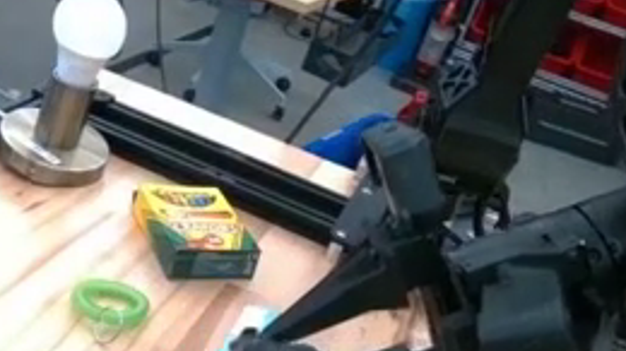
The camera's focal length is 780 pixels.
(1) How far is the box located at [186, 217] from me, looking through this camera?
a) 21.1 centimeters b) 61.4 centimeters c) 36.0 centimeters d) 12.4 centimeters
Solution: b
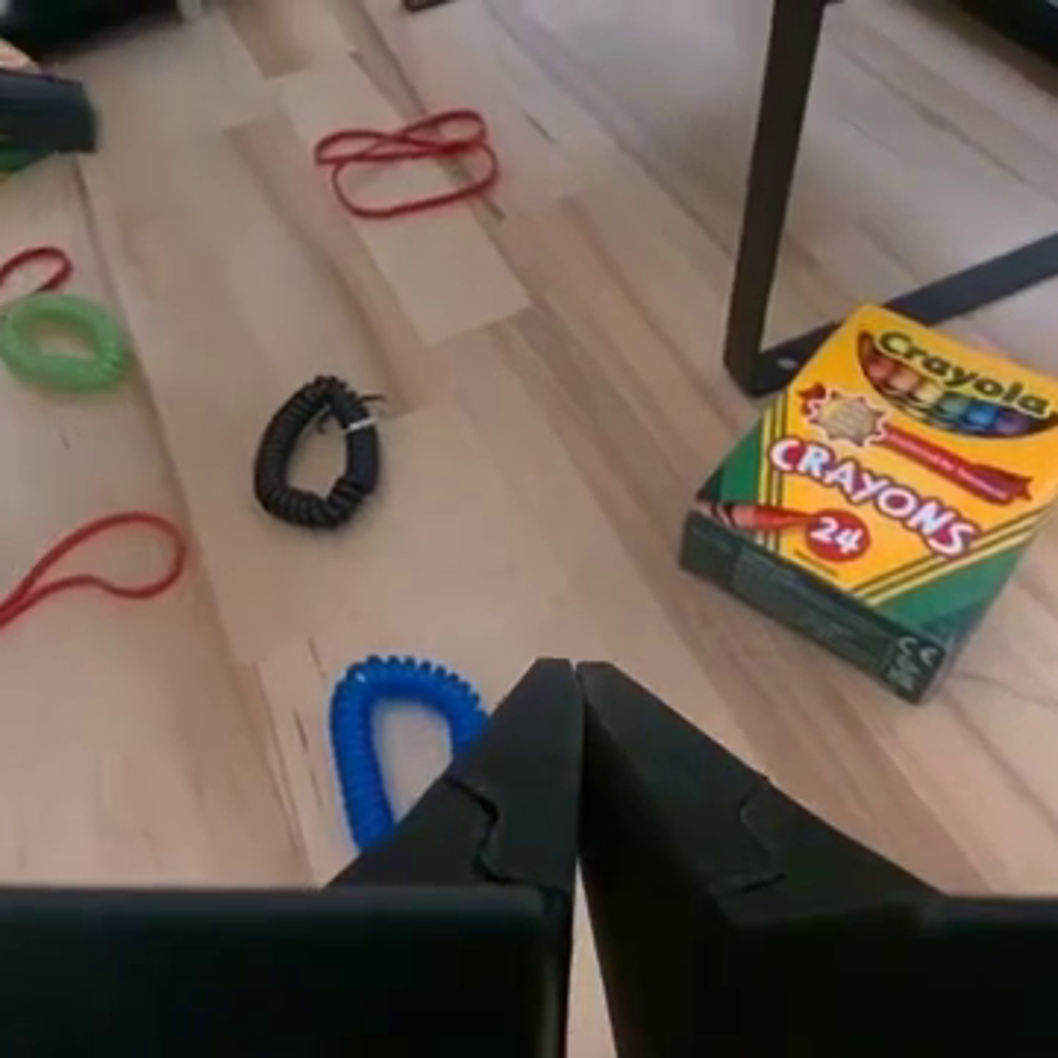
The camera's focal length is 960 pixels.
(2) How far is the crayon box located at [874, 501] from me, looking through this camera?
a) 24.0 centimeters b) 7.0 centimeters c) 44.5 centimeters d) 12.9 centimeters
Solution: a
